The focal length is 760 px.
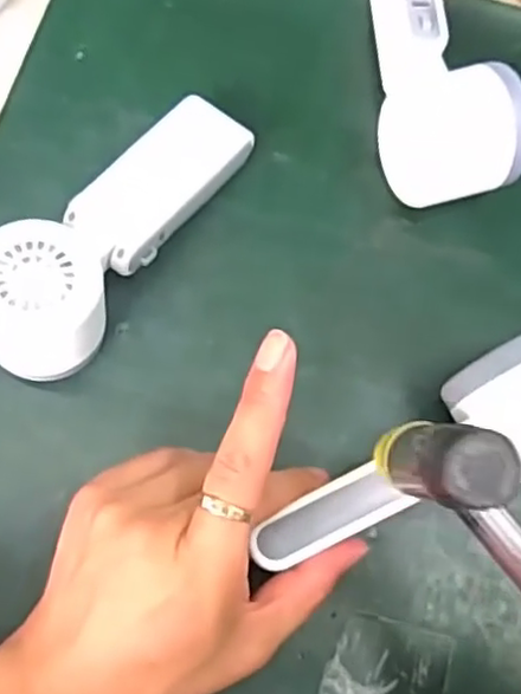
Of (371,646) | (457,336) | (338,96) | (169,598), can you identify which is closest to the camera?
(169,598)

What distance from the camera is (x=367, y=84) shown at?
0.429 meters

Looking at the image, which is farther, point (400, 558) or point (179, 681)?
point (400, 558)

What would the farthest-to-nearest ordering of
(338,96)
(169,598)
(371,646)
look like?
1. (338,96)
2. (371,646)
3. (169,598)

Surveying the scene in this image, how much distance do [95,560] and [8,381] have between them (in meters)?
0.123

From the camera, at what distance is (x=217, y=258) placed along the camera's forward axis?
1.269 feet

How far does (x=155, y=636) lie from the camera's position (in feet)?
0.866

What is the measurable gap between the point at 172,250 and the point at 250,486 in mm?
159

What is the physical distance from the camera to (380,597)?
1.115 feet

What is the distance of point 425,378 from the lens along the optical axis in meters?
0.378

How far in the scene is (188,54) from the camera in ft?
1.413

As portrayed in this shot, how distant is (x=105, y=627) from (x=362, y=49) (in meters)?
0.331

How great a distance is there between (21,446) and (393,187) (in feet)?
0.740

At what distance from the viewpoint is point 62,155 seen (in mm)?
407

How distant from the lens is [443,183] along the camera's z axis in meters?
0.392

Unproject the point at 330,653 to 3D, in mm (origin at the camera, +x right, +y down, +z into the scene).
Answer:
(30, 135, 330)

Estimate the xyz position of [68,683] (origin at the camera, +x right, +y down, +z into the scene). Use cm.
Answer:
(-7.2, 12.6, 27.0)

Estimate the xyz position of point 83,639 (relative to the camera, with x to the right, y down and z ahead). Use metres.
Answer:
(-0.066, 0.109, 0.271)

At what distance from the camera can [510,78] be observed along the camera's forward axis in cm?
37.0

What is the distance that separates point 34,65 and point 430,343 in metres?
0.256

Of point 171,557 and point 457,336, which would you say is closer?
point 171,557

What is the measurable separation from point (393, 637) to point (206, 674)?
97mm
